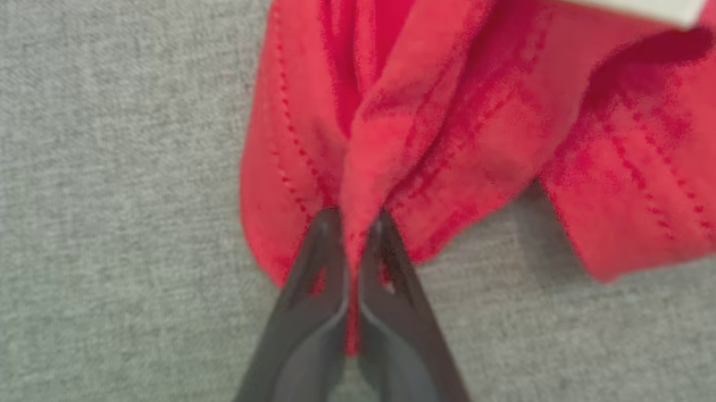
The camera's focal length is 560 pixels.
[request] Tell me the distance between point (x=546, y=139) and point (x=209, y=189). Use cm. Round it. Say it as you would aloud.
[reply] Six centimetres
[request] Tell me the distance between point (x=349, y=149) and point (x=532, y=103). Use cm. Round it. Say it as you would aloud.
[reply] Three centimetres
[request] Tell me the distance between point (x=231, y=241) and point (x=217, y=53). Use cm. Round it. Say it as you would aloud.
[reply] Four centimetres
[request] What depth does the camera see point (x=217, y=53) at, in cm? Round it. Say it as you would aloud.
[reply] Eleven centimetres
[request] depth from camera for point (x=546, y=139)
Use cm. Round it. Say it as you would aloud.
[reply] Nine centimetres
[request] At what distance from the camera does point (x=0, y=218) appear, in cm? Round it. Say it as you would aloud.
[reply] Ten centimetres
